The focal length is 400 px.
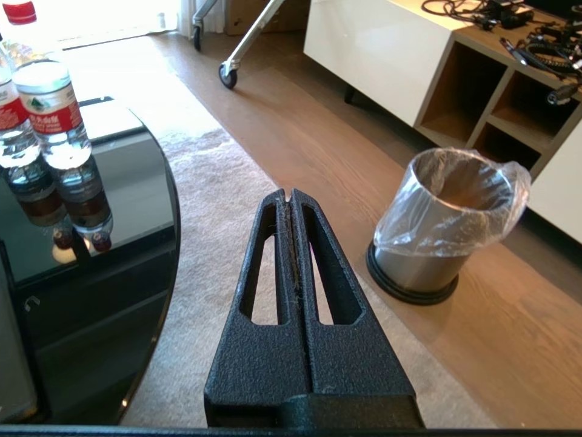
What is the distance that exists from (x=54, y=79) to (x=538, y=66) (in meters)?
0.996

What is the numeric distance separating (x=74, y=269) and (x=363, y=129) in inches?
48.68

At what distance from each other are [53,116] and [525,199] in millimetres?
793

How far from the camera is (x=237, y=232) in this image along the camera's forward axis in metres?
1.054

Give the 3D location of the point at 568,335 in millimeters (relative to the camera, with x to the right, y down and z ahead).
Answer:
(638, 270, 966)

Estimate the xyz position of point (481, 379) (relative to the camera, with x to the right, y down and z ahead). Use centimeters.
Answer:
(39.7, 33.8, 86.2)

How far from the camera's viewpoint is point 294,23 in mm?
2079

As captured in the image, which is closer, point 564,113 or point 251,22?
point 564,113

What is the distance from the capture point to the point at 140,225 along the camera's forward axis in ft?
1.520

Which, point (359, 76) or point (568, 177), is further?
point (359, 76)

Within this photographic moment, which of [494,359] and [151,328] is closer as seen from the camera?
[151,328]

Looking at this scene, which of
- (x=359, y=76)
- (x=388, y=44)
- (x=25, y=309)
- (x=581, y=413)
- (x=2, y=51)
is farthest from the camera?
(x=359, y=76)

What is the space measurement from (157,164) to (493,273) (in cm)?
91.2

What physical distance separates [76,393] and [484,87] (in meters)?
1.400

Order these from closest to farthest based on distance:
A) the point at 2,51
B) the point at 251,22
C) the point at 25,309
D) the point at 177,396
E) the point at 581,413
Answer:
the point at 25,309 → the point at 2,51 → the point at 177,396 → the point at 581,413 → the point at 251,22

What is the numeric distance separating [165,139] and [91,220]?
2.942ft

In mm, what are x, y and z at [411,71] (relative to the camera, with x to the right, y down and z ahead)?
(362, -444, 1247)

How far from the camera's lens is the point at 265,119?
1457 mm

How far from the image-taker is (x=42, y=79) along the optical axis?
0.432 metres

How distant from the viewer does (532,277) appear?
1076mm

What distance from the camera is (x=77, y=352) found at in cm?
35.1

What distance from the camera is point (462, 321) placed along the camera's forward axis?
95.5 centimetres

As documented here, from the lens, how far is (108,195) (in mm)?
493
